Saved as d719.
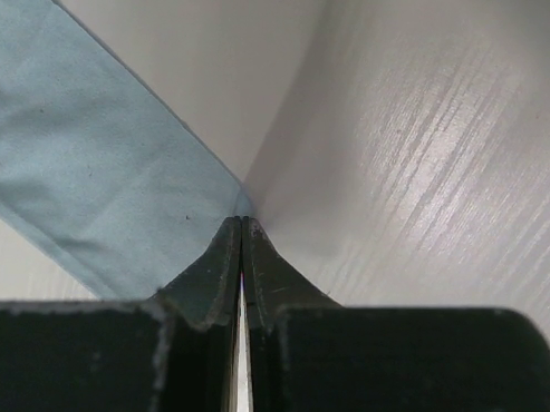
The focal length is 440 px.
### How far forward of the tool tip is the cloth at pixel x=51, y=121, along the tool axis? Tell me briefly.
Roughly 0.037 metres.

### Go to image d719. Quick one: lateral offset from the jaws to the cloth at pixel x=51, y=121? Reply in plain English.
0.068 metres left to line up with the cloth at pixel x=51, y=121.

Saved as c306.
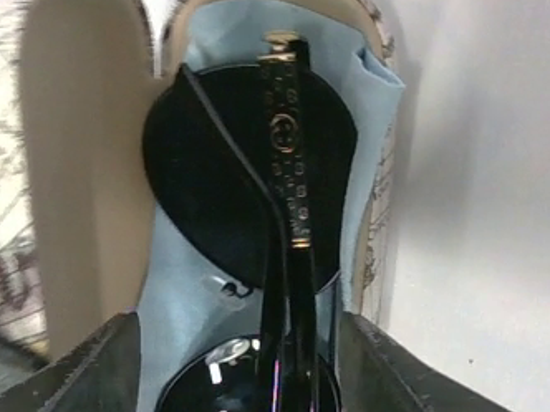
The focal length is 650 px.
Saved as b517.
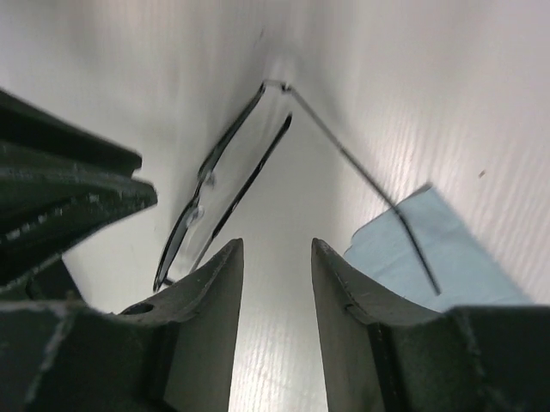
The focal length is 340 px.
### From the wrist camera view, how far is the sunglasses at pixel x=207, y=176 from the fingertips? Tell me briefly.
About 0.088 metres from the sunglasses at pixel x=207, y=176.

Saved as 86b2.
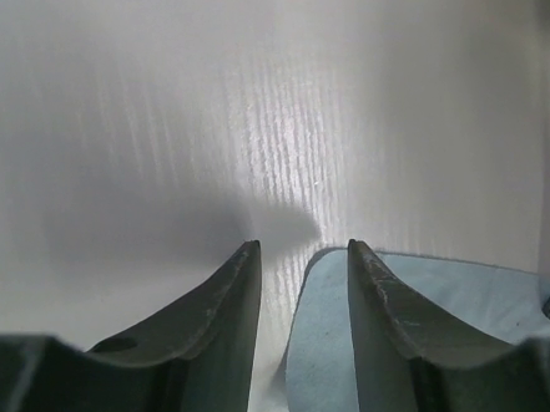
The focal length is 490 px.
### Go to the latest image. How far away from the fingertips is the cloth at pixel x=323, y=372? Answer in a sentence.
It measures 0.051 metres.

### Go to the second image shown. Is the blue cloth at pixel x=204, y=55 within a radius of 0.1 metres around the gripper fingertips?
yes

